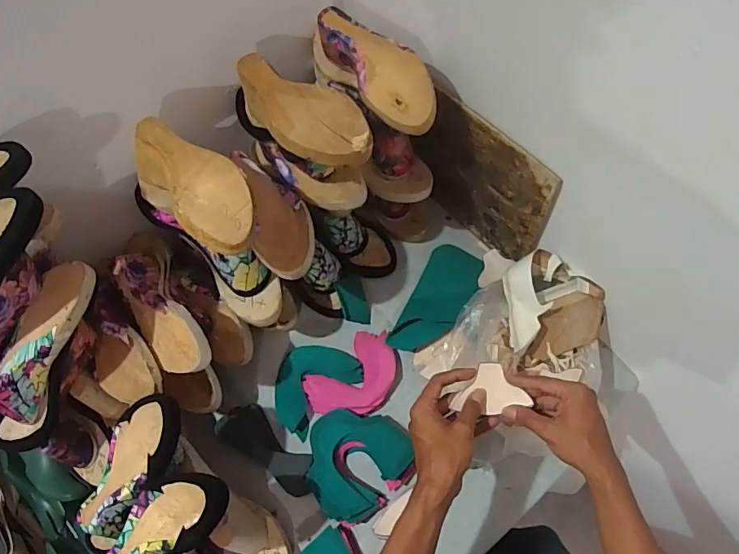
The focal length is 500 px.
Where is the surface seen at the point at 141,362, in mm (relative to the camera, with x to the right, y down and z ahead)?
(-287, 97, 573)

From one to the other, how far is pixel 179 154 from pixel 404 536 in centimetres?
46.1

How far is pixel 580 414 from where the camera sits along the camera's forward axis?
46.1 cm

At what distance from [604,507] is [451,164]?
53.6 centimetres

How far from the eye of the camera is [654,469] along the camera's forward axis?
34.35 inches

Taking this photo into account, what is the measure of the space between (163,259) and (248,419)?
0.27m

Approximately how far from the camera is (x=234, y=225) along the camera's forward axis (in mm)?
502

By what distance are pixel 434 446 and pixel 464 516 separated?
23.7 centimetres

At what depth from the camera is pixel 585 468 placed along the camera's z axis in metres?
0.44

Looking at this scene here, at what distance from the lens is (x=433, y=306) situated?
0.78 metres

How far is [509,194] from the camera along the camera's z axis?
2.177 ft

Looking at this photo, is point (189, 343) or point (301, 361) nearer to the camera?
point (189, 343)

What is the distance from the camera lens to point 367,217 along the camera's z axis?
831 mm

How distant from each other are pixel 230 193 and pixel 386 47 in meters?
0.25

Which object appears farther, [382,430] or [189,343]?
[382,430]

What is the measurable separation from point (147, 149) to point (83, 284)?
167mm

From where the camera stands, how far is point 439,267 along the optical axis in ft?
2.65

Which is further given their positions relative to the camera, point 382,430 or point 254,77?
point 382,430

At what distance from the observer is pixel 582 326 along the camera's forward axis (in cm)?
65.9

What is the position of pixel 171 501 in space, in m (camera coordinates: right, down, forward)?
(-0.231, 0.236, 0.488)

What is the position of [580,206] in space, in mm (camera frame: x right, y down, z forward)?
(255, -90, 575)
